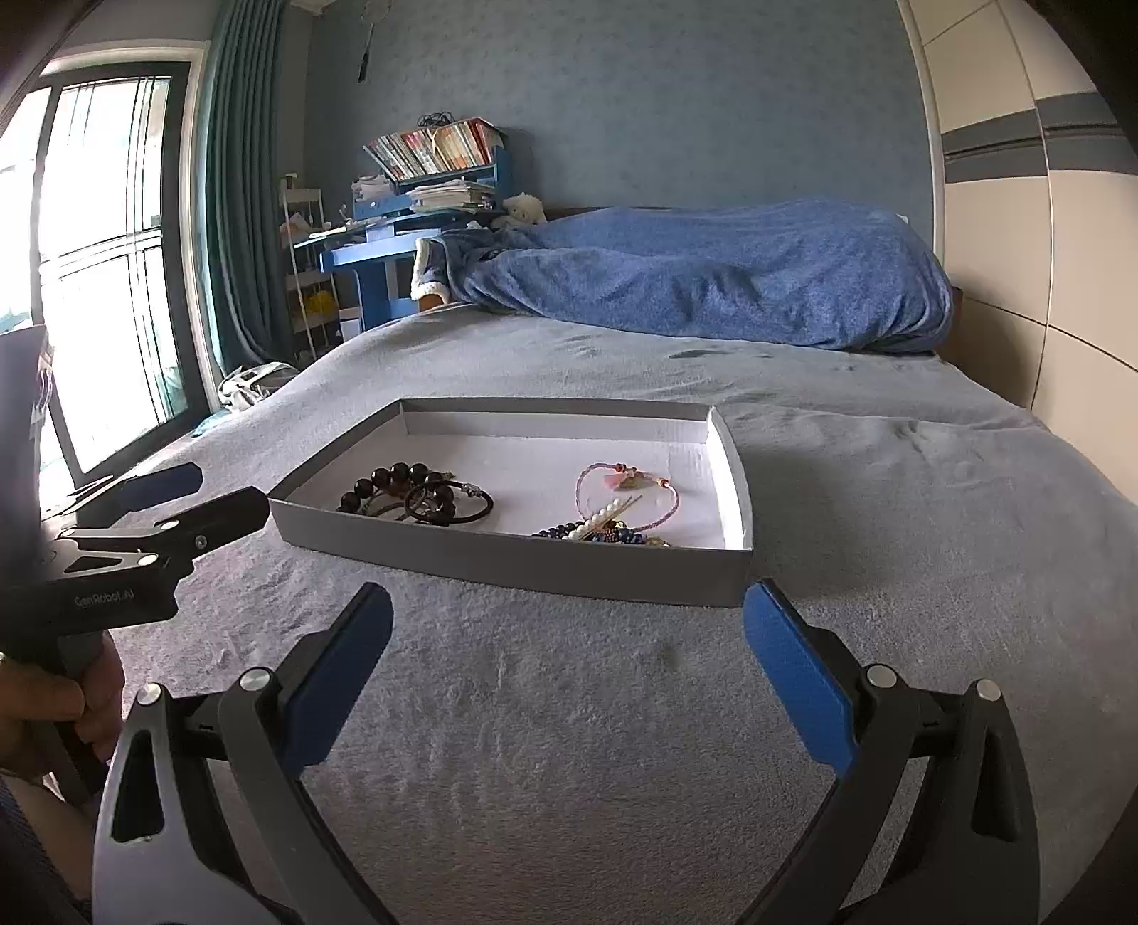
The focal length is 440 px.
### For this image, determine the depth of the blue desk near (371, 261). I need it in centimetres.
156.5

